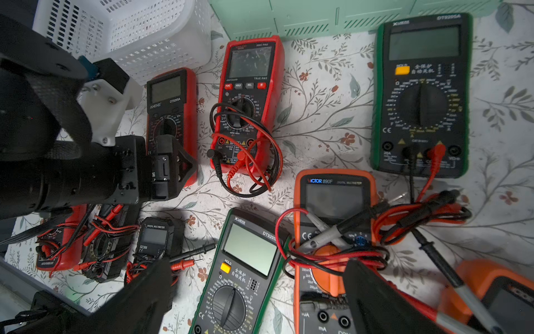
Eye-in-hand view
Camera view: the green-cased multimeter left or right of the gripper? left
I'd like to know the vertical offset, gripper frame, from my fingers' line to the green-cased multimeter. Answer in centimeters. 13.0 down
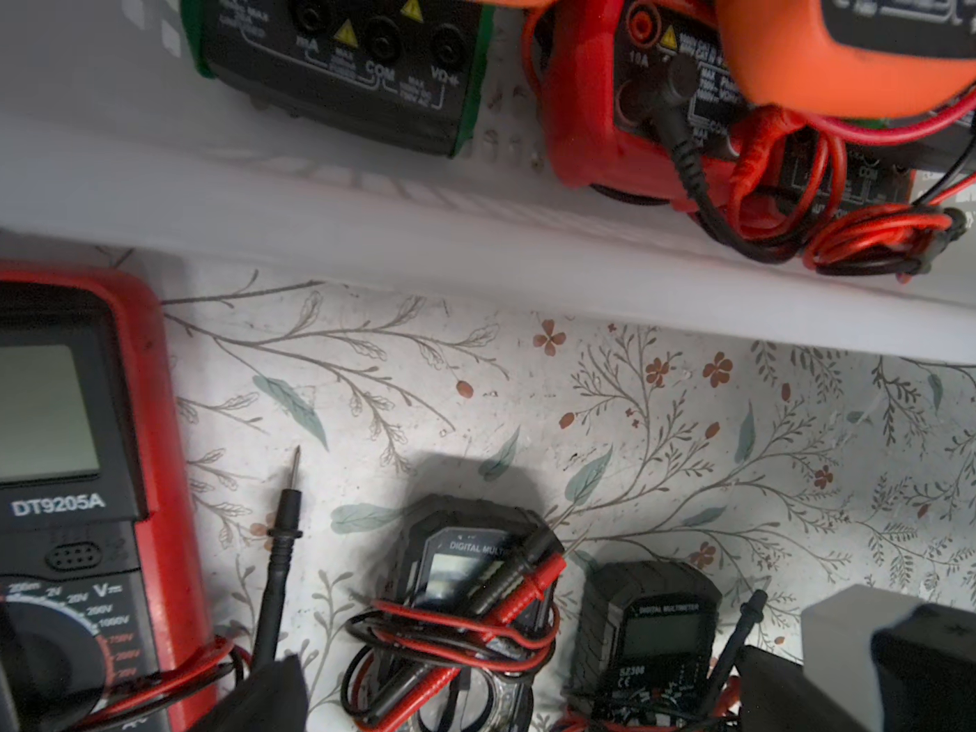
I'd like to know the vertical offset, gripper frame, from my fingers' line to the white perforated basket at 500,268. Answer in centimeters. 7.3 up
